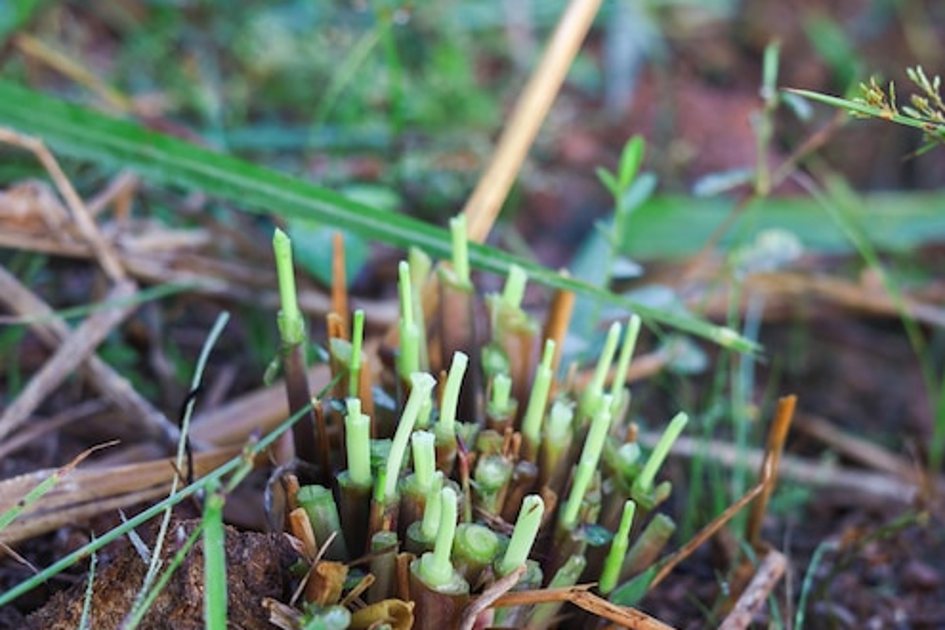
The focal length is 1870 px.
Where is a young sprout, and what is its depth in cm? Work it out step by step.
Pixel: (587, 462)
Opposite edges: (566, 527), (609, 396)
Apparent size = √((609 - 566)² + (527 - 396)²) = 138 px
Real size ≈ 4.8 cm
Depth = focal length × real size / apparent size = 1870 × 4.8 / 138 = 65.0 cm
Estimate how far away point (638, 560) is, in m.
0.698
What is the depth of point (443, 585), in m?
0.619
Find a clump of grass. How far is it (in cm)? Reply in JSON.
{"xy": [476, 483], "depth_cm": 64.8}
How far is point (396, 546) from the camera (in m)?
0.629
